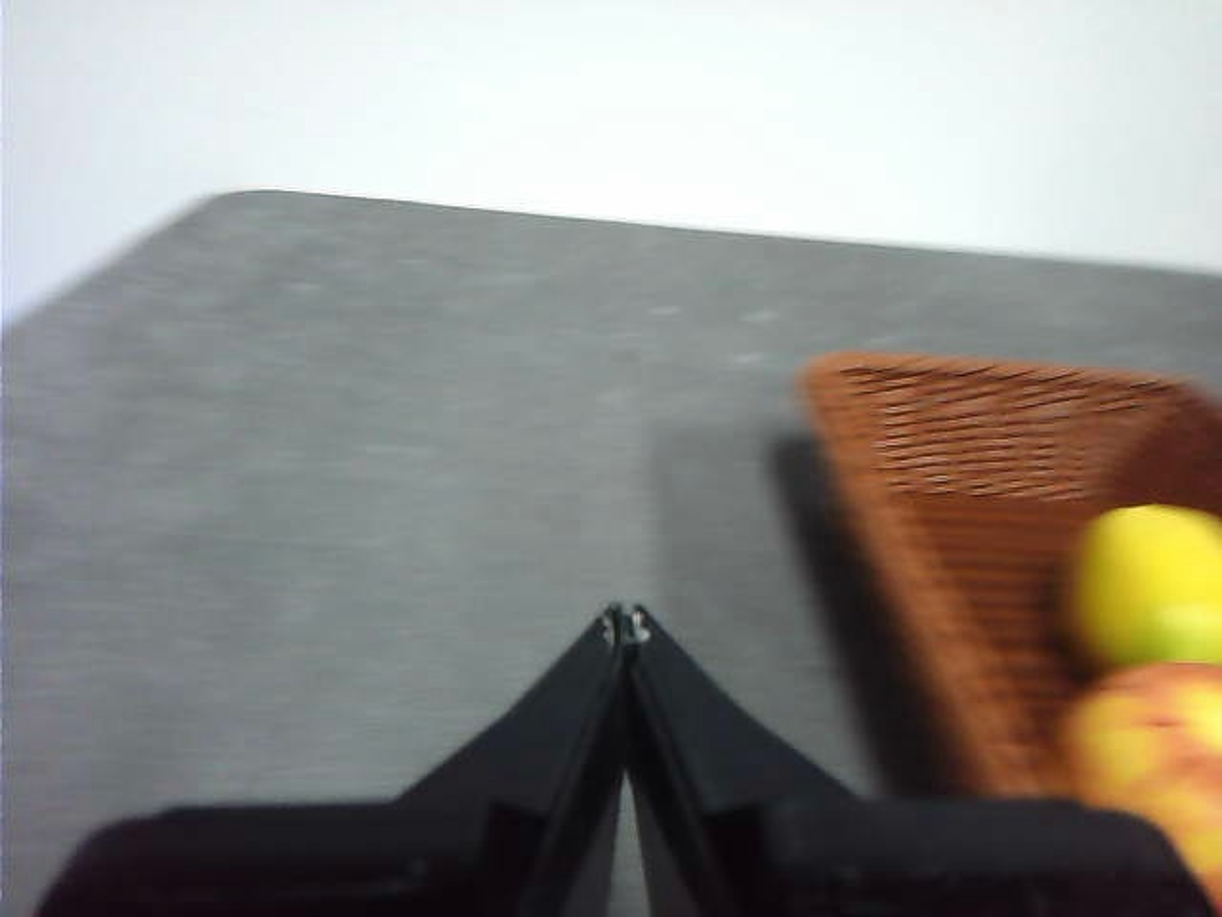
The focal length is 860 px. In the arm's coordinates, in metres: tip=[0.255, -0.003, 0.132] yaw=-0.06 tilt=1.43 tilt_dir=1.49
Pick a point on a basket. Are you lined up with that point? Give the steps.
Basket: at (953, 499)
Spot straight below the gripper: below the picture
Offset right in the picture ≈ 0.161 m
Offset up in the picture ≈ 0.233 m
Picture right, in the arm's axes = (cos(yaw), sin(yaw)) = (cos(-0.06), sin(-0.06)) = (0.998, -0.060)
Picture up, in the arm's axes = (-sin(yaw), cos(yaw)) = (0.060, 0.998)
Move = offset right · picture right + offset up · picture up = 0.161 · (0.998, -0.060) + 0.233 · (0.060, 0.998) = (0.175, 0.223) m
Goal = tip + move = (0.255, -0.003) + (0.175, 0.223) = (0.430, 0.220) m
Length of the move = √(0.175² + 0.223²) = 0.283 m
Lined up (within 0.02 m)? 0.283 ≥ 0.02, so no
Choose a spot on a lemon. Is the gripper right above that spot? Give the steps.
Lemon: at (1142, 572)
Spot straight below the gripper: below the picture
Offset right in the picture ≈ 0.172 m
Offset up in the picture ≈ 0.123 m
Picture right, in the arm's axes = (cos(yaw), sin(yaw)) = (cos(-0.06), sin(-0.06)) = (0.998, -0.060)
Picture up, in the arm's axes = (-sin(yaw), cos(yaw)) = (0.060, 0.998)
Move = offset right · picture right + offset up · picture up = 0.172 · (0.998, -0.060) + 0.123 · (0.060, 0.998) = (0.179, 0.112) m
Goal = tip + move = (0.255, -0.003) + (0.179, 0.112) = (0.434, 0.109) m
Length of the move = √(0.179² + 0.112²) = 0.211 m
Lined up (within 0.02 m)? 0.211 ≥ 0.02, so no
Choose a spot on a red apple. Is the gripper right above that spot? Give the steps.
Red apple: at (1146, 757)
Spot straight below the gripper: below the picture
Offset right in the picture ≈ 0.125 m
Offset up in the picture ≈ 0.037 m
Picture right, in the arm's axes = (cos(yaw), sin(yaw)) = (cos(-0.06), sin(-0.06)) = (0.998, -0.060)
Picture up, in the arm's axes = (-sin(yaw), cos(yaw)) = (0.060, 0.998)
Move = offset right · picture right + offset up · picture up = 0.125 · (0.998, -0.060) + 0.037 · (0.060, 0.998) = (0.127, 0.029) m
Goal = tip + move = (0.255, -0.003) + (0.127, 0.029) = (0.382, 0.026) m
Length of the move = √(0.127² + 0.029²) = 0.130 m
Lined up (within 0.02 m)? 0.130 ≥ 0.02, so no
